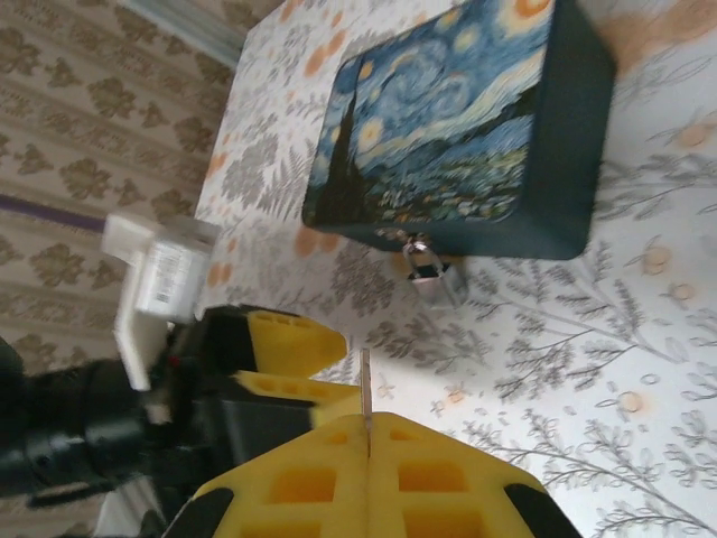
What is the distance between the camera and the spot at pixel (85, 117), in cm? 68.4 cm
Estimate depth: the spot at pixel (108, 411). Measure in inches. 7.8 in
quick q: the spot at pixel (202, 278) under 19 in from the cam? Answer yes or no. yes
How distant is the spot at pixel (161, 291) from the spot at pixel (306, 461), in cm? 13.9 cm
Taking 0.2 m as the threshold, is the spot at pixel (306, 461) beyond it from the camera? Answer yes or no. no
